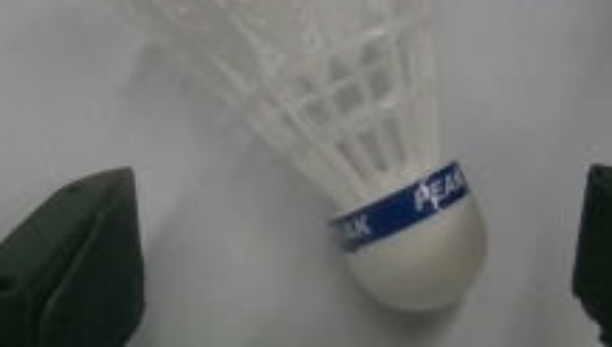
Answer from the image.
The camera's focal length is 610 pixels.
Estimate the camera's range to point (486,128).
About 14.3 cm.
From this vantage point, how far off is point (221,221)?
About 12.1 cm.
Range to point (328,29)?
About 9.7 cm.
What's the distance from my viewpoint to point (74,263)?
About 7.1 cm.
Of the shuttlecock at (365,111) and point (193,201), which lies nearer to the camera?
The shuttlecock at (365,111).
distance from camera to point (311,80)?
About 10.0 cm.
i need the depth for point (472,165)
About 13.8 cm.
